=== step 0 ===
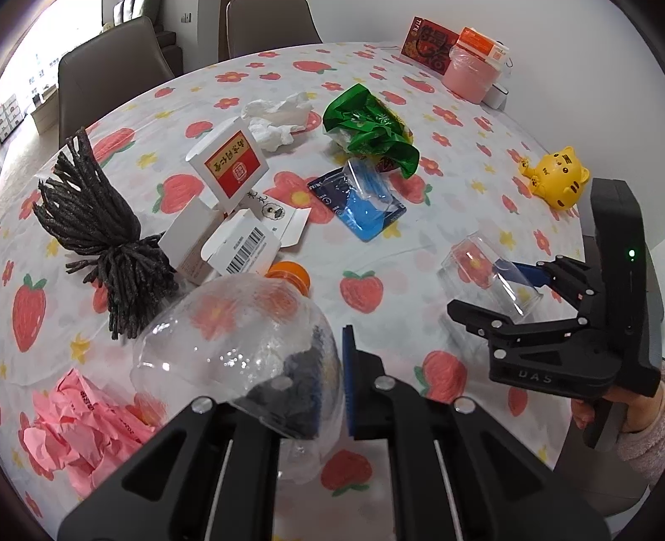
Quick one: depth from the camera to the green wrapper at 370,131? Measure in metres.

Approx. 0.202 meters

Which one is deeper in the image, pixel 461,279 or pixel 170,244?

Pixel 461,279

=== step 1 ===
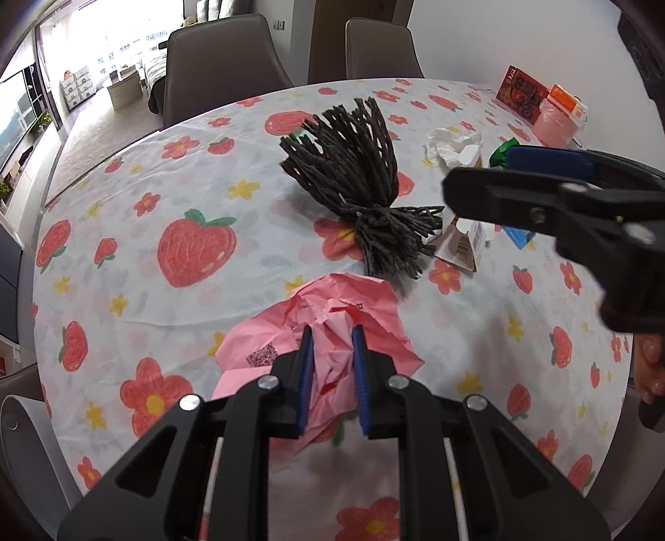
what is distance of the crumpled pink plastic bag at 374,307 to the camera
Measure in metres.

Approx. 0.142 meters

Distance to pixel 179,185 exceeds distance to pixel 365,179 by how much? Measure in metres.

Approx. 0.041 meters

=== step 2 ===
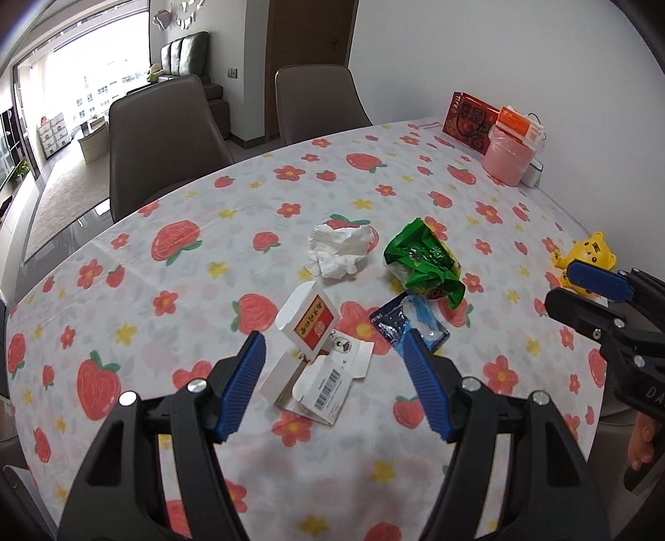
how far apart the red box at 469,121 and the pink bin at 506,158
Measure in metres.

Approx. 0.223 meters

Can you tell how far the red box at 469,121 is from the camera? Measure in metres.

Approx. 0.633 meters

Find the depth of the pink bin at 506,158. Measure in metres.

Approx. 0.509 meters

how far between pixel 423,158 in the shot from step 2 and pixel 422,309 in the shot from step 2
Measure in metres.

Approx. 0.417 meters

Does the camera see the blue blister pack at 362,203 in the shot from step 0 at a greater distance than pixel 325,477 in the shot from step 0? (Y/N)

Y

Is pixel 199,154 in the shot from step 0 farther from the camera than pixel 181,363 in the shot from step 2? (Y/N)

N

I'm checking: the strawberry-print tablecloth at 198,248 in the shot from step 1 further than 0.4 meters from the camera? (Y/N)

N

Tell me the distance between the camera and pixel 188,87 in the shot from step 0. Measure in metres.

Approx. 0.283 meters

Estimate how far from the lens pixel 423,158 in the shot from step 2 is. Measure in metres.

Approx. 0.541 meters

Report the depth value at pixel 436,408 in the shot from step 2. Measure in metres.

Approx. 0.071 meters

